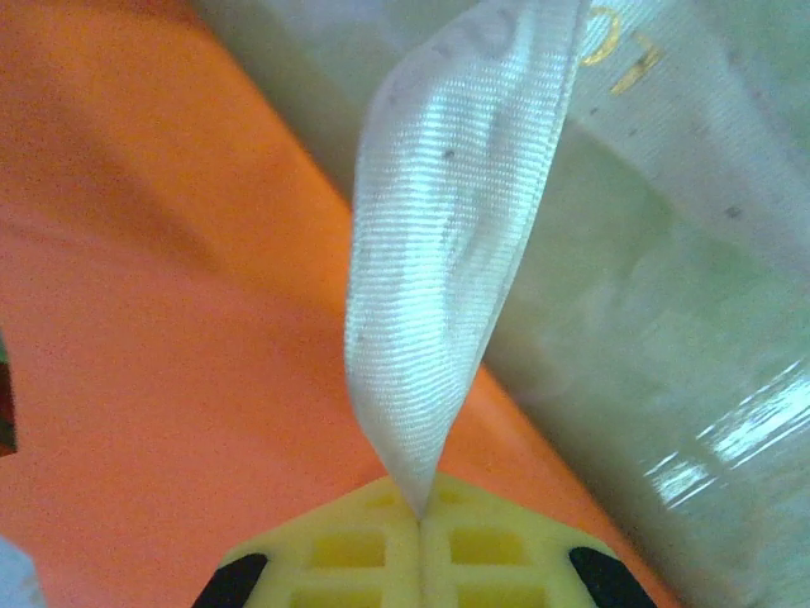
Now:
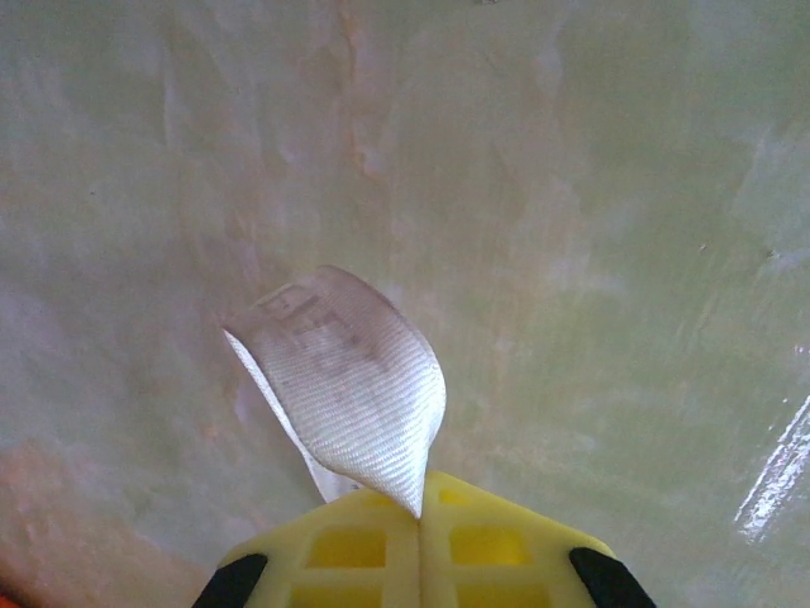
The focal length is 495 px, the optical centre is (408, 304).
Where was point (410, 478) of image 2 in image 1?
moved
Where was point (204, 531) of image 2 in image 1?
out of view
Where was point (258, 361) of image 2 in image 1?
moved
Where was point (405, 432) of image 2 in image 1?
moved
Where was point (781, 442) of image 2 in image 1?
out of view
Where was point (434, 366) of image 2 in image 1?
moved
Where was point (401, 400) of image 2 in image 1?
moved
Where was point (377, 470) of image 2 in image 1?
moved
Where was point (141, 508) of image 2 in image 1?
out of view
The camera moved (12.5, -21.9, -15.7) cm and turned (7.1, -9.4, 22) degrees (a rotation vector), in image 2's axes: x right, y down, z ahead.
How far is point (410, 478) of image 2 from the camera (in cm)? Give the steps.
Match in image 1: it moved, so can't triangulate
Estimated depth ≈ 7.2 cm
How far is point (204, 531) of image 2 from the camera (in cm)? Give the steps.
Match in image 1: out of view, so can't triangulate
Estimated depth ≈ 20.1 cm
